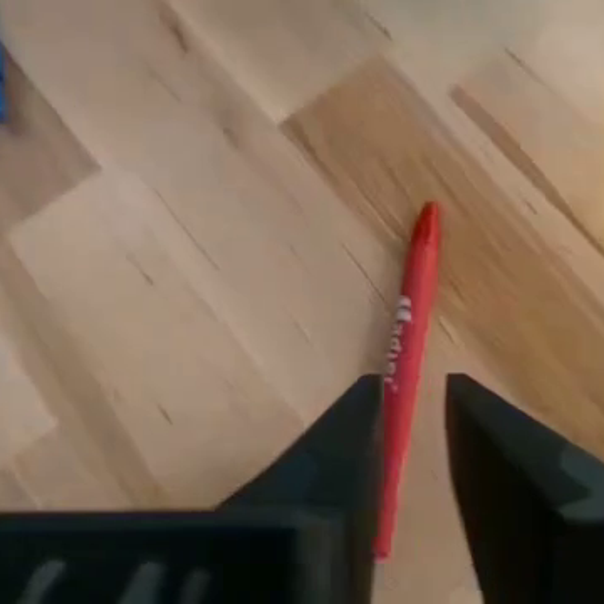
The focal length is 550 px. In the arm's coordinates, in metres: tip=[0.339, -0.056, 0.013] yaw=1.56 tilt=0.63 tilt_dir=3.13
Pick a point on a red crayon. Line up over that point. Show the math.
Red crayon: at (403, 369)
Going straight down, the gripper lands at: (411, 405)
Offset right in the image ≈ -0.002 m
Offset up in the image ≈ 0.009 m
Image right, in the arm's axes = (cos(yaw), sin(yaw)) = (cos(1.56), sin(1.56)) = (0.011, 1.000)
Image up, in the arm's axes = (-sin(yaw), cos(yaw)) = (-1.000, 0.011)
Move = offset right × image right + offset up × image up = -0.002 × (0.011, 1.000) + 0.009 × (-1.000, 0.011) = (-0.009, -0.002) m
Target = tip + move = (0.339, -0.056) + (-0.009, -0.002) = (0.330, -0.058) m
Distance to move = √((-0.009)² + (-0.002)²) = 0.009 m
Lined up before the move (within 0.02 m)? 0.009 < 0.02, so yes
